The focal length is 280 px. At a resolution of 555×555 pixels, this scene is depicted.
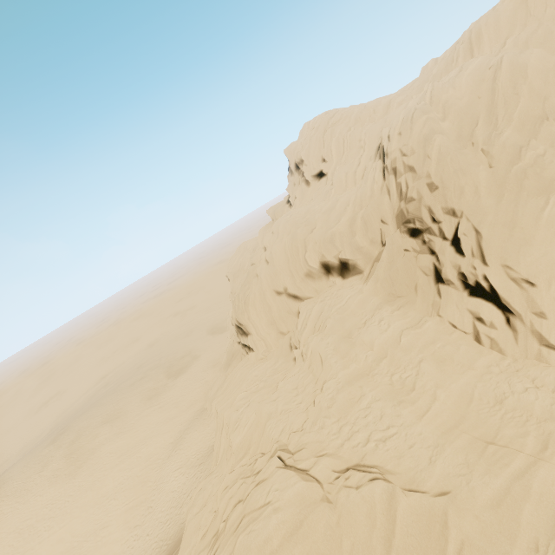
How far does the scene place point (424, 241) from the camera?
17.9 m

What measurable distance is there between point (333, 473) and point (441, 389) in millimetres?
6388

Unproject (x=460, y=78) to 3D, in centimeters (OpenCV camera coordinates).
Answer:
(1294, -1411, 1967)

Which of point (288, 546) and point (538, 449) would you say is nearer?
point (288, 546)

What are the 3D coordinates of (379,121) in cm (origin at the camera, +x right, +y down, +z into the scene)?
(900, -1374, 2450)

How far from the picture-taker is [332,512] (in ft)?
29.0

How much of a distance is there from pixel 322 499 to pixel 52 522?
3726 centimetres

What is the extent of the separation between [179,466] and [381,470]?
1161 inches

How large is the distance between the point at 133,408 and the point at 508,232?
171 ft

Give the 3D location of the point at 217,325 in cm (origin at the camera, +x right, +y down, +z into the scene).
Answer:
(-1547, 1236, 7125)

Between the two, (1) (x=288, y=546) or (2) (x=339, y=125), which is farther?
(2) (x=339, y=125)

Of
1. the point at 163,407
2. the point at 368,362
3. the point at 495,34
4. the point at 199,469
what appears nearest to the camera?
the point at 368,362

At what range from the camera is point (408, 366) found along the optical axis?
555 inches

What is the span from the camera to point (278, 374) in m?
20.3

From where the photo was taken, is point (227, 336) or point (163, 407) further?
point (227, 336)

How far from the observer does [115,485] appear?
31.7 meters

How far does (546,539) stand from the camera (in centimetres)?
745

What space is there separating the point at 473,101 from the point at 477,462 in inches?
860

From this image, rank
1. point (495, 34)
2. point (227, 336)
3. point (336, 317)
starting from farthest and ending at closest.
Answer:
point (227, 336), point (495, 34), point (336, 317)

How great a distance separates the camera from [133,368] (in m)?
72.3

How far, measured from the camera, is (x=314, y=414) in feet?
45.4

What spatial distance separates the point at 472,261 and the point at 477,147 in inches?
308

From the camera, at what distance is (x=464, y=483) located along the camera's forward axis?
8648mm
